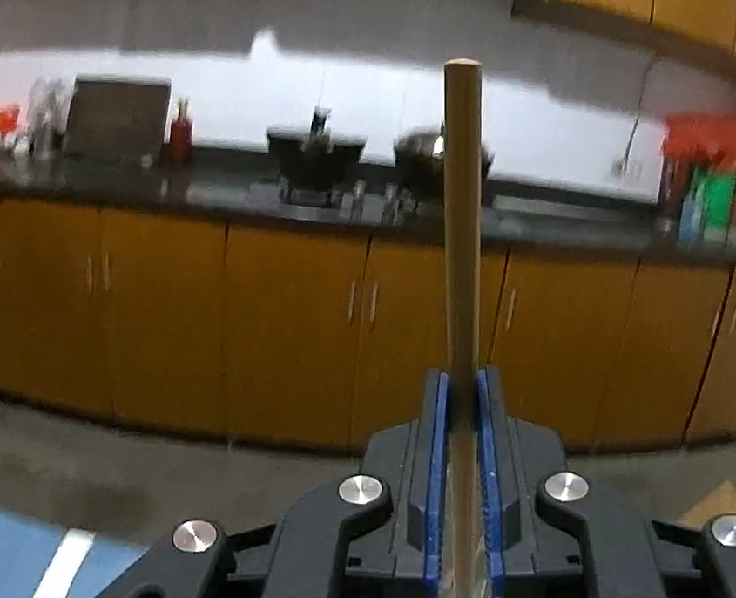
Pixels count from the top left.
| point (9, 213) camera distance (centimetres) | 135 |
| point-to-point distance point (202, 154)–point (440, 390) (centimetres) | 192 |
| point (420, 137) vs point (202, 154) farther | point (202, 154) |
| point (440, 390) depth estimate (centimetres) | 12 |
